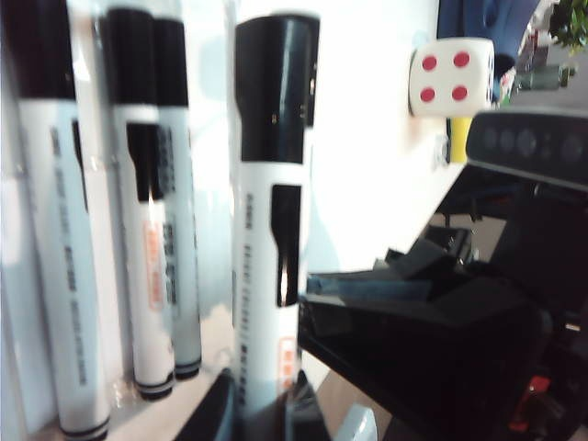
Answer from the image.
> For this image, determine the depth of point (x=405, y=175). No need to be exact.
52 cm
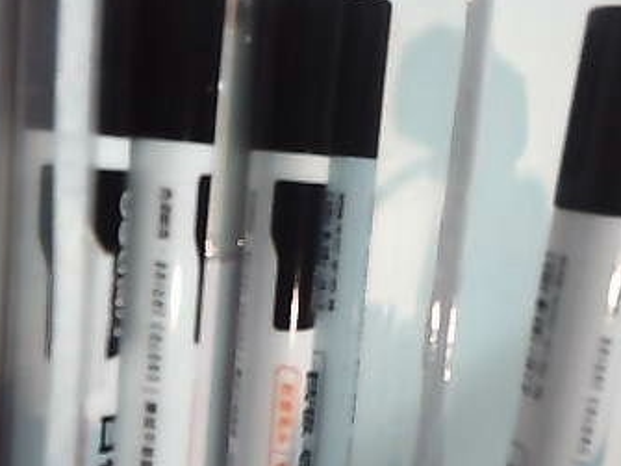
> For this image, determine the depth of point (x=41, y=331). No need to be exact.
12 cm
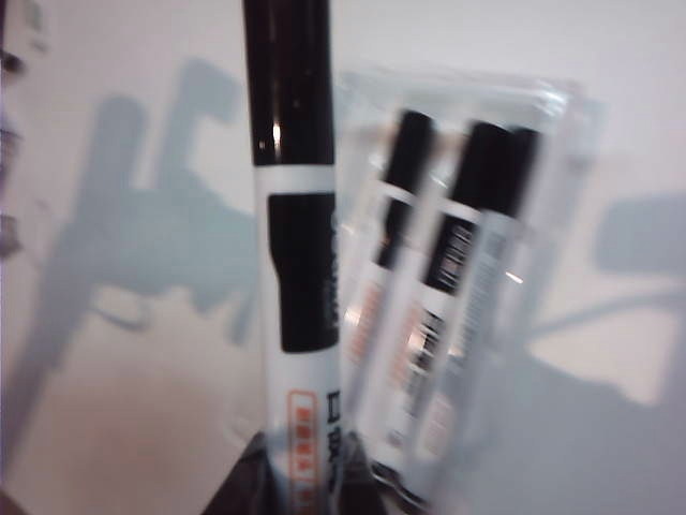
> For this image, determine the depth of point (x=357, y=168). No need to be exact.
23 cm
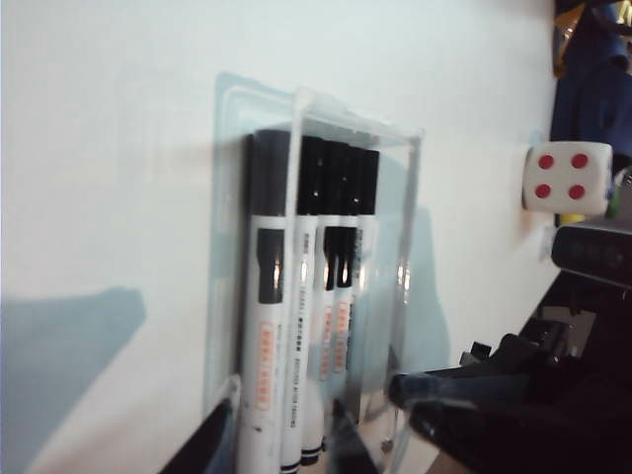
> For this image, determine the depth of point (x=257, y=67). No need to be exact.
17 cm
